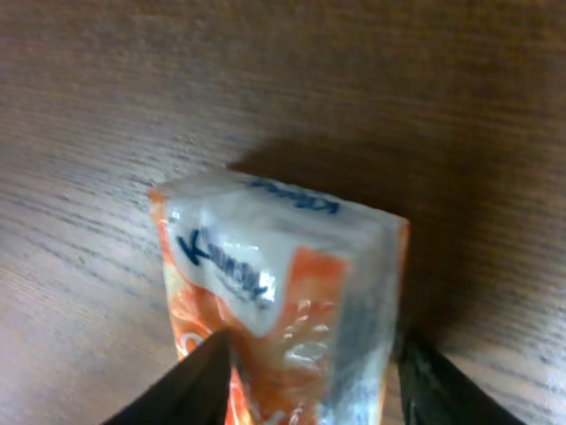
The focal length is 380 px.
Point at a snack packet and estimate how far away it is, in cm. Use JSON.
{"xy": [285, 255], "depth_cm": 6.9}
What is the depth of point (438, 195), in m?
0.079
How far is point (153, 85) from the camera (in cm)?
10.0
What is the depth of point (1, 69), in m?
0.123
